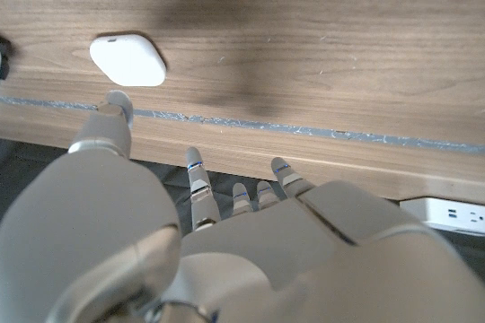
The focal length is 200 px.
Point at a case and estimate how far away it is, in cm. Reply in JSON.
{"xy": [127, 61], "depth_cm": 16.8}
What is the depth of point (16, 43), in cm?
19.8
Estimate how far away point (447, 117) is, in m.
0.183
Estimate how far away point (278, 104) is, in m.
0.210
